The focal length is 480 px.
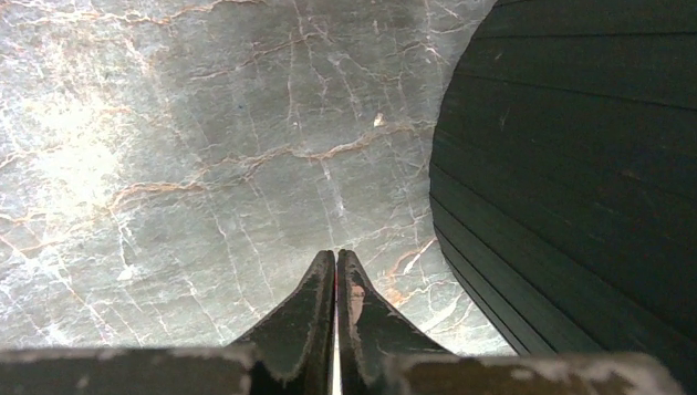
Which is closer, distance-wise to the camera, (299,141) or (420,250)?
(299,141)

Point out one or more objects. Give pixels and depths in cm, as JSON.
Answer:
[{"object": "bin", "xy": [638, 157], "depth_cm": 9.6}]

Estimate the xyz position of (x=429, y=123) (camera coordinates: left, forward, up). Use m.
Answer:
(-0.031, 0.184, 0.028)

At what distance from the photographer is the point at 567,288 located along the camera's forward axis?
11.2 centimetres

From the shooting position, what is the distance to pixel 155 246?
0.167 metres

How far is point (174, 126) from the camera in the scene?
6.16 inches

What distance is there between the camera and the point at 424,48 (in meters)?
0.174

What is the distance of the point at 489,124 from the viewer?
14.8cm

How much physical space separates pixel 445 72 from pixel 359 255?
78 mm

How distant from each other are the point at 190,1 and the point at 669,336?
149 millimetres

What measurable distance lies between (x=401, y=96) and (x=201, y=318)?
0.113 m

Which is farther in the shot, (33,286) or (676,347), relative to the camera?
(33,286)

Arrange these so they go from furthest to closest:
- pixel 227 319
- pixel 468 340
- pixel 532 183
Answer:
pixel 468 340
pixel 227 319
pixel 532 183

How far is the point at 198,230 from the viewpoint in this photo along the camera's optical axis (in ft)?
0.559

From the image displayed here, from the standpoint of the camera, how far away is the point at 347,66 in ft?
0.549

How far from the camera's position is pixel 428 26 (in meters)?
0.171

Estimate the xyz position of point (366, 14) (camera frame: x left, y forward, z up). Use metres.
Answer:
(-0.006, 0.164, 0.062)

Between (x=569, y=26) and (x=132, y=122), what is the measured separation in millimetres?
132
